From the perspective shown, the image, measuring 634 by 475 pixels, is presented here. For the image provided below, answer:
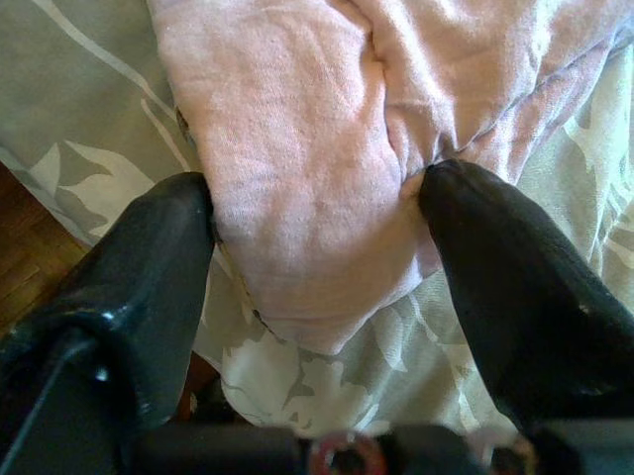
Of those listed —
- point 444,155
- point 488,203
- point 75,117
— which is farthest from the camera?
point 75,117

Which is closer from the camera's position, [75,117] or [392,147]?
[392,147]

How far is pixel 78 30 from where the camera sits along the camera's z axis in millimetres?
111

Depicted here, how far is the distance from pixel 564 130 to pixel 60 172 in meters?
0.162

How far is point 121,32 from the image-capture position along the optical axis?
4.36 inches

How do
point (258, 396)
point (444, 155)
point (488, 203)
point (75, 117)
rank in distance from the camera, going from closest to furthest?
1. point (488, 203)
2. point (444, 155)
3. point (75, 117)
4. point (258, 396)

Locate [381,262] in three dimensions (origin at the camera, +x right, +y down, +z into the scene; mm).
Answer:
(17, 7, 98)

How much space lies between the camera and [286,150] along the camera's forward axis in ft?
0.280

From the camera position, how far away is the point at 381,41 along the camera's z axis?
86mm

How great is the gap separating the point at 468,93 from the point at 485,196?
2.9 cm

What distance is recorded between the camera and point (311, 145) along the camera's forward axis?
8.6cm

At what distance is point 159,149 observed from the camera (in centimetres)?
12.0

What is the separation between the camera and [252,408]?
0.149m

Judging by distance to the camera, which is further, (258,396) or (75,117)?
(258,396)

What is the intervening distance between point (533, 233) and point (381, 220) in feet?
0.114

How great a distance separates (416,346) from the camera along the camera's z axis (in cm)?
12.4

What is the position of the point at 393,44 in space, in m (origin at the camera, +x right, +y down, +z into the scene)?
(0.017, -0.041, 0.085)

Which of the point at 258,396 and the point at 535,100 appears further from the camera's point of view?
the point at 258,396

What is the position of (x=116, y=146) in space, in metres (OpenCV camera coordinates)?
(-0.060, -0.026, 0.120)

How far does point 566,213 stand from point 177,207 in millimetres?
117

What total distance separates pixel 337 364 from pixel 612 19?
11.6cm

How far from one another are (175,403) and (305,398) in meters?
0.074

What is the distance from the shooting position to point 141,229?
66 mm
